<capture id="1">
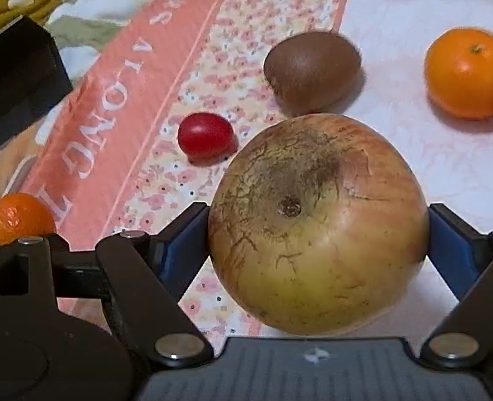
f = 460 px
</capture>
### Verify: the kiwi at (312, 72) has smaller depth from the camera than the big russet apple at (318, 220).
Nope

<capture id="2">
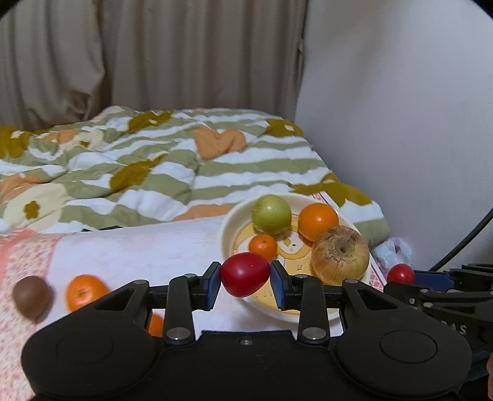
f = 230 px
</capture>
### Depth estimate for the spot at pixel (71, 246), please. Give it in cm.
26.8

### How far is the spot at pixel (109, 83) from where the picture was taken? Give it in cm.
95.2

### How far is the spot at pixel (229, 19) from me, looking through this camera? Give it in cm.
89.6

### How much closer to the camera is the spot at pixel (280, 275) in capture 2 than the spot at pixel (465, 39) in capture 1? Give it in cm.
11.4

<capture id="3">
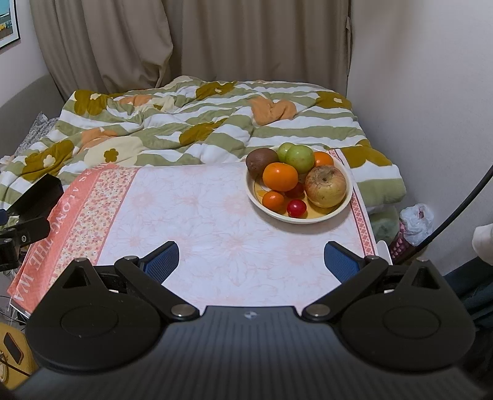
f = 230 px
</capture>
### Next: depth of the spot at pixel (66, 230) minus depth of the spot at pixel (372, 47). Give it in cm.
-50.7

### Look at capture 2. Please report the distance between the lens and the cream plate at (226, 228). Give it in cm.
28.8

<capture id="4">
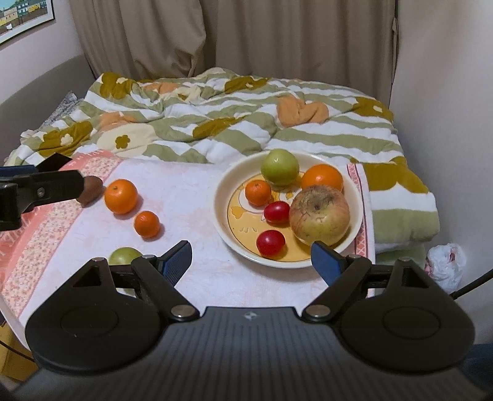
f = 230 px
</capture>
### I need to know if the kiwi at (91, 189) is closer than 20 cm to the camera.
Nope

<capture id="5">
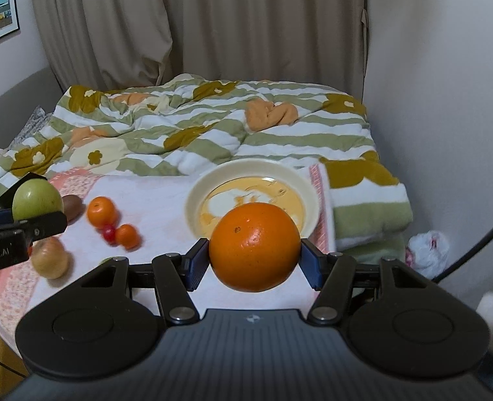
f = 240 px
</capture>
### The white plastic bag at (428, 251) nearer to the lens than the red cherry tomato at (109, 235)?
Nope

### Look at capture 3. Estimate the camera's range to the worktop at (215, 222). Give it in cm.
38.8

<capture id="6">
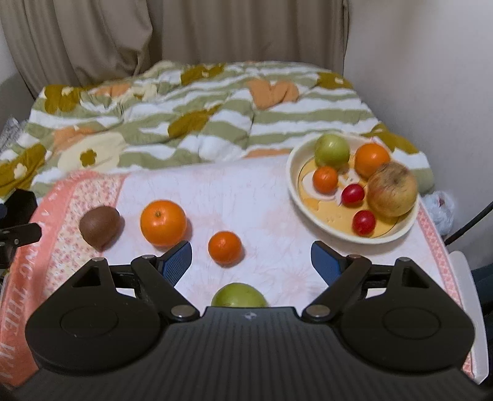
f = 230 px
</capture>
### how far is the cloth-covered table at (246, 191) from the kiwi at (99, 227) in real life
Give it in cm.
20.8

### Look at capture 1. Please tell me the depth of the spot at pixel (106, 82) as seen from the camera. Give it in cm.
35.3

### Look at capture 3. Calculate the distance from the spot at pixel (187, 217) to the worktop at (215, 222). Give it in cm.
5.4

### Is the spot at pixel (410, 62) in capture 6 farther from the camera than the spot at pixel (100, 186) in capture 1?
Yep

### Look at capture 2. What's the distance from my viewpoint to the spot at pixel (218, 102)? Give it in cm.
127.0

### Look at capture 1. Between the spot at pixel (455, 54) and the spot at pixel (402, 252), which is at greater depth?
spot at pixel (455, 54)

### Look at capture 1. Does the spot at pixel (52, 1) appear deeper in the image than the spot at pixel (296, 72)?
Yep

